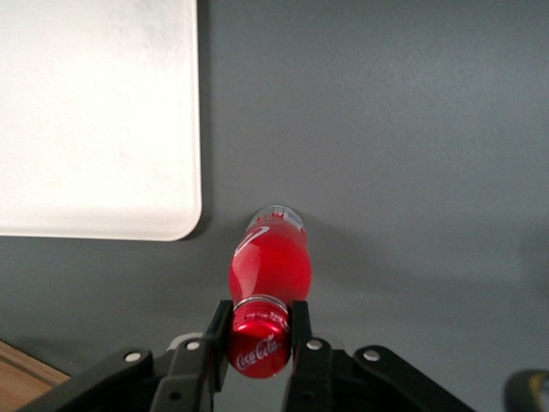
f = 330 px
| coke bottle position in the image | (268, 269) |
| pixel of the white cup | not visible |
